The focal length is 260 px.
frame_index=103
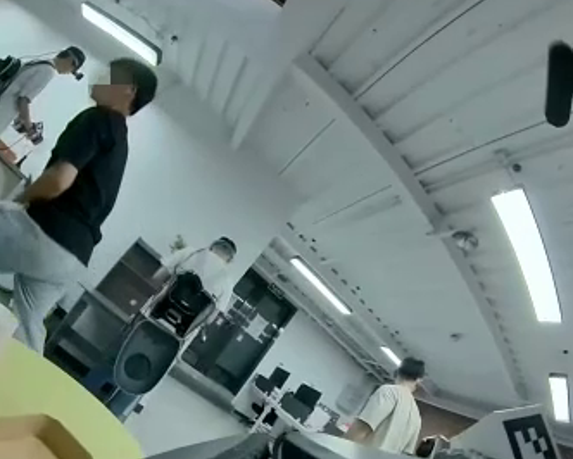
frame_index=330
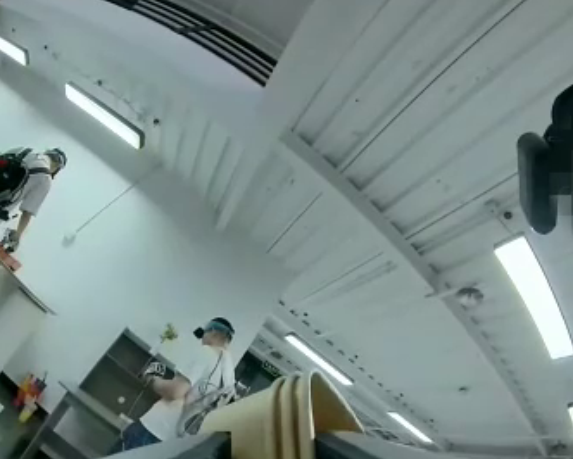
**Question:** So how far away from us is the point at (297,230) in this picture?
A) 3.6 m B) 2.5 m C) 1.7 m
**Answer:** B

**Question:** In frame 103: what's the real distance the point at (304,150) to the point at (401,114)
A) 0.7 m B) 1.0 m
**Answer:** B

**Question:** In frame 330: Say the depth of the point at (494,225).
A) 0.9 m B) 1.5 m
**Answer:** B

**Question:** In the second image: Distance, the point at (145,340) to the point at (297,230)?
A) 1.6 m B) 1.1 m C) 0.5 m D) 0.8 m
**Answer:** A

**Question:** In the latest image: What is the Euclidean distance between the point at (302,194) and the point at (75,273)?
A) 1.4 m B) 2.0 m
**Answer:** B

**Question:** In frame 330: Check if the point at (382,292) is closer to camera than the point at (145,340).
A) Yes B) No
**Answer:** B

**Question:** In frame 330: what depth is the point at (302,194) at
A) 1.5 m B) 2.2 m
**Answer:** B

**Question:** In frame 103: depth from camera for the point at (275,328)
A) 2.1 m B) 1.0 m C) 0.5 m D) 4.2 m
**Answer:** D

